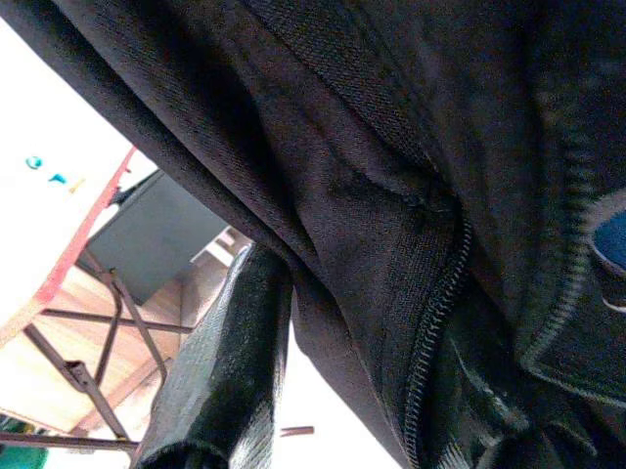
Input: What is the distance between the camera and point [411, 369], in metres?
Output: About 0.069 metres.
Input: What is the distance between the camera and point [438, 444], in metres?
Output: About 0.065 metres.
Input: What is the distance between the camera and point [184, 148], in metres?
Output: About 0.077 metres.
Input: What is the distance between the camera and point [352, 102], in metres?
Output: About 0.065 metres.
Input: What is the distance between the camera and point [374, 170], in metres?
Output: About 0.070 metres.
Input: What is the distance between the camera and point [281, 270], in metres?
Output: About 0.085 metres.
